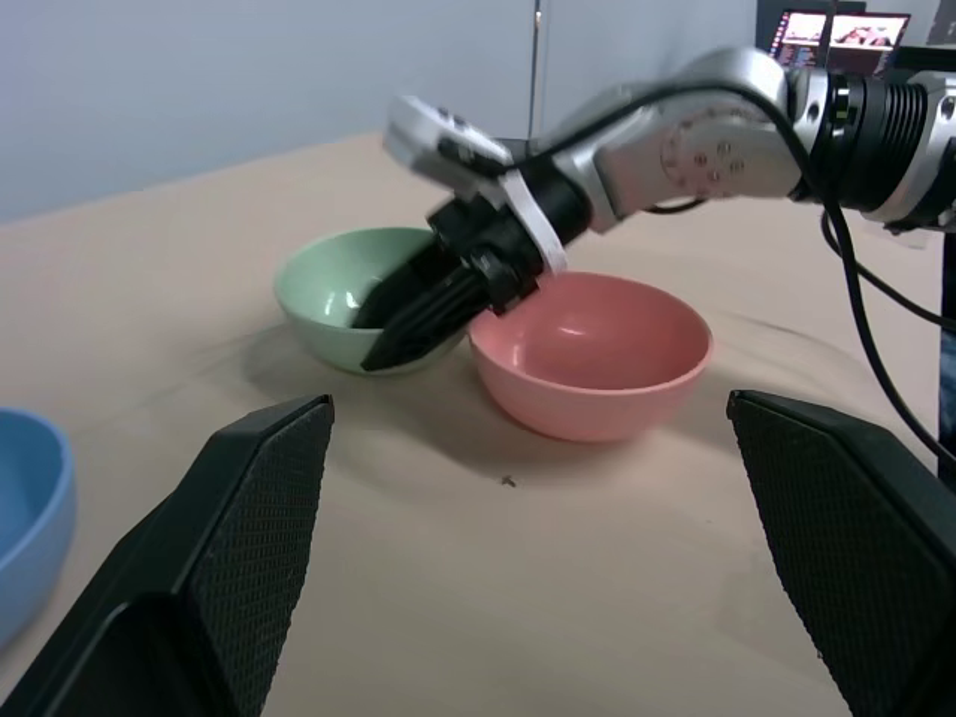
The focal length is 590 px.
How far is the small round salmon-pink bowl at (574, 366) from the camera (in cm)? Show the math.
Actual size ≈ 12.1 cm
Endpoints: (501, 407), (687, 304)
Size in pixels = √((687 − 501)² + (407 − 304)²) = 213 px
Depth = focal length × actual size ÷ size in pixels = 590 × 12.1 ÷ 213 = 33.5 cm
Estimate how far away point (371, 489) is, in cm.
28.4
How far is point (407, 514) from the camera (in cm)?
27.1
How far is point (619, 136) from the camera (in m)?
0.290
